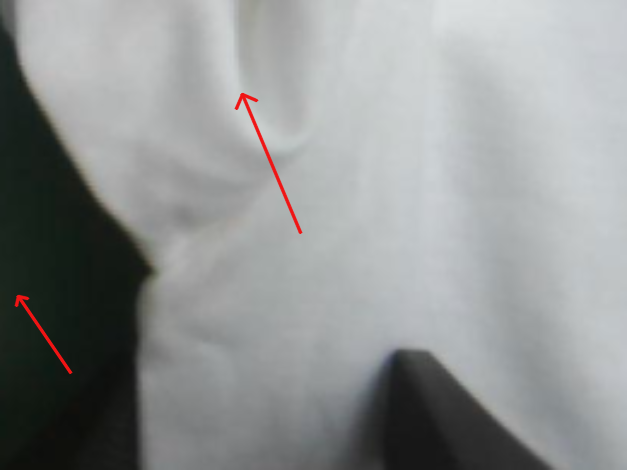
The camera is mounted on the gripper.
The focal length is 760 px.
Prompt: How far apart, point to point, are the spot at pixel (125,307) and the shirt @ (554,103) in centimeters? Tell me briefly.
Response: 8.1 cm or so.

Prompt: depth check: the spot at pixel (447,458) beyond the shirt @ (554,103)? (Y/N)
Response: N

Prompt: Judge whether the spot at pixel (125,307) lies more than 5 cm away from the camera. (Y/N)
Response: Y

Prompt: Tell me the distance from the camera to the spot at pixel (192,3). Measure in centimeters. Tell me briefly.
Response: Around 11.1 cm.

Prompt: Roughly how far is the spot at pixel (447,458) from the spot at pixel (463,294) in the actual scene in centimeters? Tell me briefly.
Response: 4.5 cm

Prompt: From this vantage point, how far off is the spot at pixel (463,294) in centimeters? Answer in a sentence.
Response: It's 13.0 cm away.

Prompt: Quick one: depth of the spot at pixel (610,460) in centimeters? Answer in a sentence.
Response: Its depth is about 13.5 cm.

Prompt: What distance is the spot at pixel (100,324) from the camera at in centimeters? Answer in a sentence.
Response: The depth is 12.9 cm.

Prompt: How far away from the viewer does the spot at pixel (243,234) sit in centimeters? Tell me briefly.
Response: 11.4 cm.

